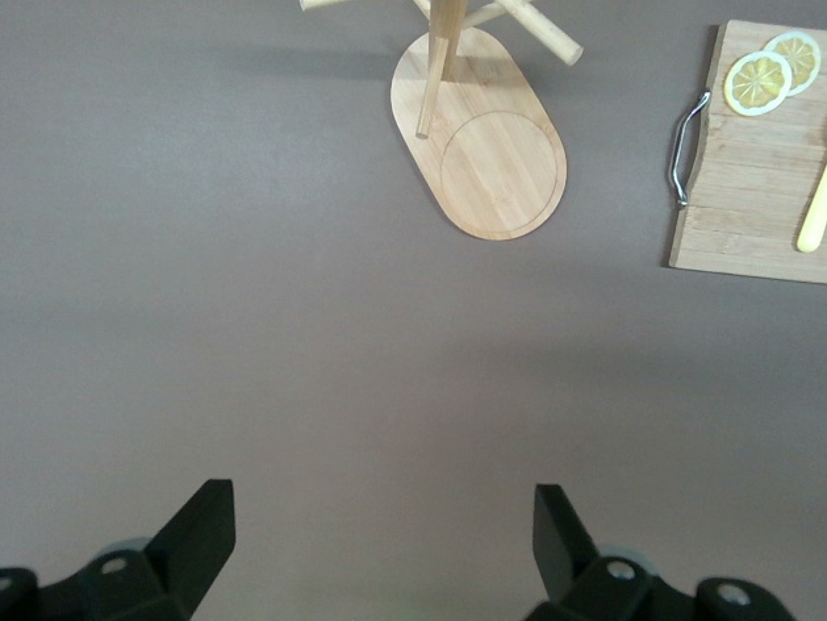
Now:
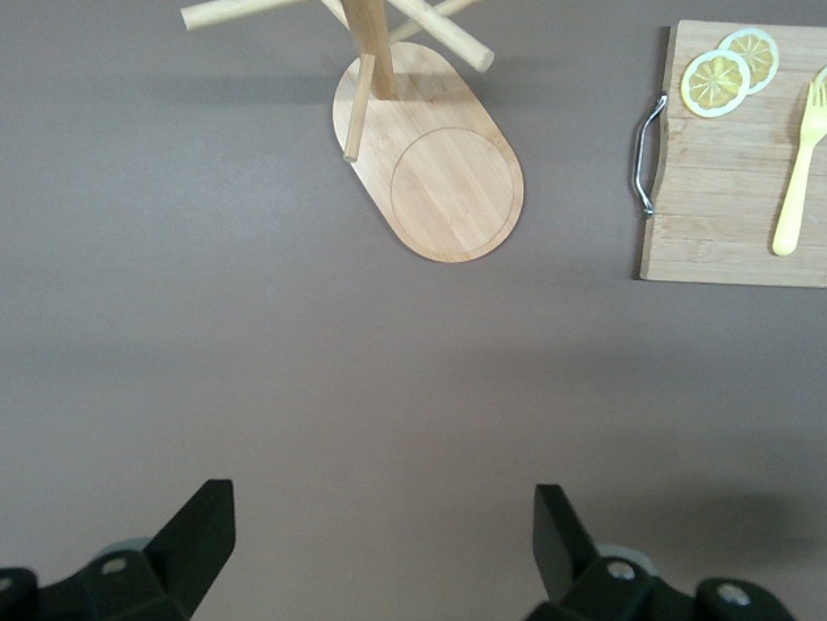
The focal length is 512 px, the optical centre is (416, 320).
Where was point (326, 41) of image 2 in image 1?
[389, 20]
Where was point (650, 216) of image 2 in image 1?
[683, 207]
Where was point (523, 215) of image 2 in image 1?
[564, 198]
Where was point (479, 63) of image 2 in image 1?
[569, 58]
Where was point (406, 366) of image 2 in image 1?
[442, 335]
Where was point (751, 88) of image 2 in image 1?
[791, 90]
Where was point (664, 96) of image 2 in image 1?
[707, 93]
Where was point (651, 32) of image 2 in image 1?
[700, 29]
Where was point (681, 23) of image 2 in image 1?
[730, 22]
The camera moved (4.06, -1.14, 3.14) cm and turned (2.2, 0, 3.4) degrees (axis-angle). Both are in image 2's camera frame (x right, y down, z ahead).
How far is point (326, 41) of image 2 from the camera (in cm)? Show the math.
Match in image 1: (389, 20)
Lens distortion: small
Corrected for the turn = (389, 20) rotated by (-2.2, 0, -3.4) degrees = (373, 48)
Parallax in x = 373 - 326 = 47 px
Pixels from centre = 373 - 416 = -43 px
Depth = (focal length * move right - pixels from centre * move ahead) / parallax = (512 * 4.06 - (-43) * 3.14) / 47 = (2078.72 - (-135.02)) / 47 = 2213.74 / 47 = 47.1 cm
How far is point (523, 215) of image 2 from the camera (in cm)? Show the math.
Match in image 1: (564, 198)
Lens distortion: small
Corrected for the turn = (564, 198) rotated by (-2.2, 0, -3.4) degrees = (556, 210)
Parallax in x = 556 - 523 = 33 px
Pixels from centre = 556 - 416 = 140 px
Depth = (focal length * move right - pixels from centre * move ahead) / parallax = (512 * 4.06 - 140 * 3.14) / 33 = (2078.72 - 439.6) / 33 = 1639.12 / 33 = 49.7 cm
